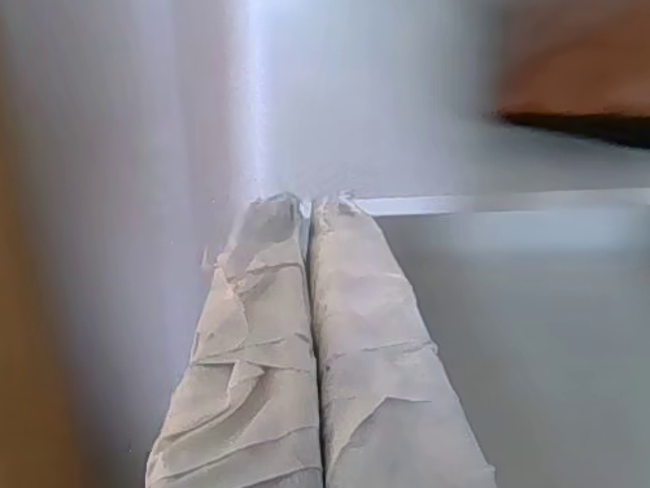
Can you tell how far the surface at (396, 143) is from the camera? 0.7 metres
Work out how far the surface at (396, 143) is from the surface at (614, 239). 0.7 metres
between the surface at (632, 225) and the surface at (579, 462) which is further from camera the surface at (632, 225)
